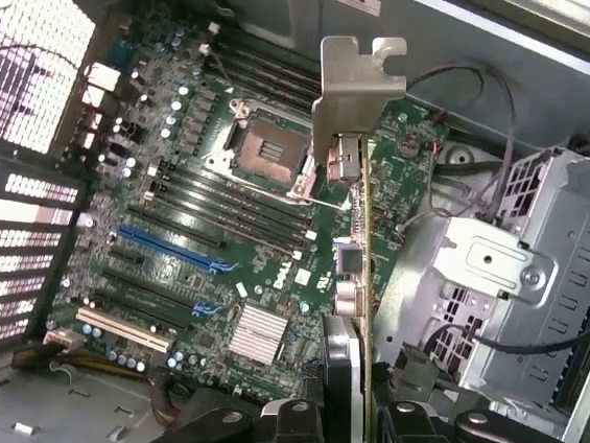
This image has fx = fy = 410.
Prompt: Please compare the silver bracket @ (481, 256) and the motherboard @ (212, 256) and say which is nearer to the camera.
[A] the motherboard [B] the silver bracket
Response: B

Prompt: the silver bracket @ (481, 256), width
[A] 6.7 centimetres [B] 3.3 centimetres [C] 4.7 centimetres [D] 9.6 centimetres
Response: C

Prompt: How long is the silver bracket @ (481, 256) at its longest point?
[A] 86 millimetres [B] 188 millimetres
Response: A

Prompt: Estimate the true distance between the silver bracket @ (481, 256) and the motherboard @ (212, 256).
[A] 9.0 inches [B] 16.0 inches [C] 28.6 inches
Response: A

